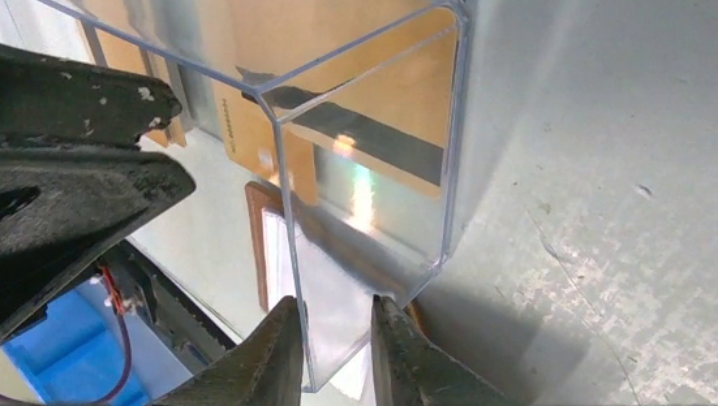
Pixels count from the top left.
the point at (x=390, y=337) z distance from camera: 108 millimetres
the point at (x=646, y=5)–the point at (x=166, y=358) distance: 563 millimetres
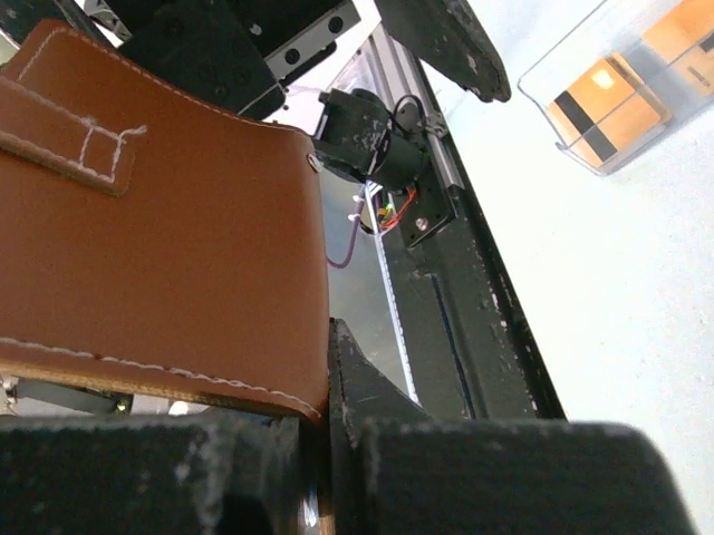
the point at (x=136, y=23) z distance from camera: 161 millimetres
the point at (x=136, y=23)–the point at (x=54, y=419) distance: 169 millimetres
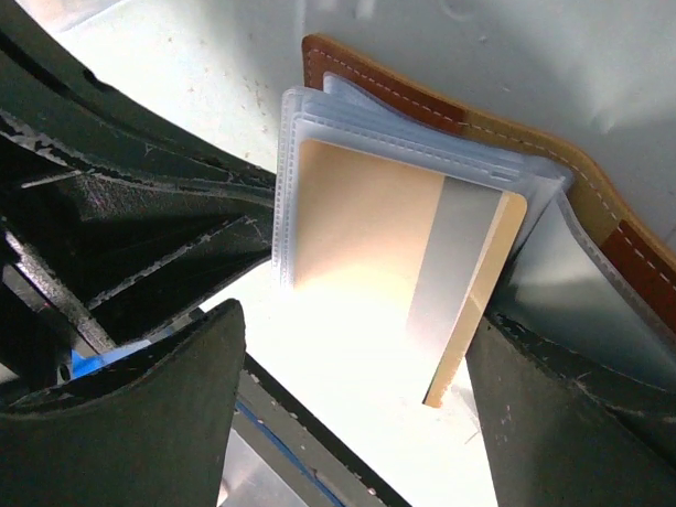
the point at (x=500, y=104) z distance from camera: 110 millimetres
the point at (x=500, y=104)–the point at (x=21, y=74) distance: 102 millimetres
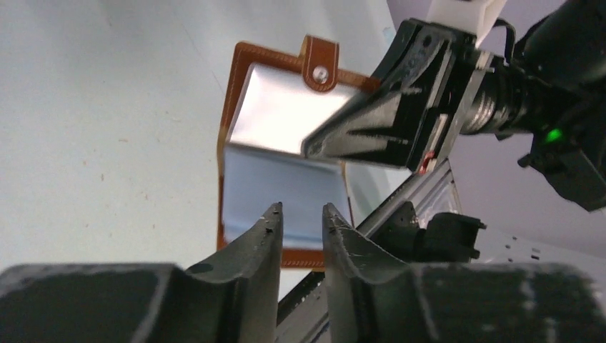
the point at (x=37, y=313) z distance from camera: 31 millimetres
the point at (x=353, y=141)–the point at (x=266, y=146) distance: 65 millimetres
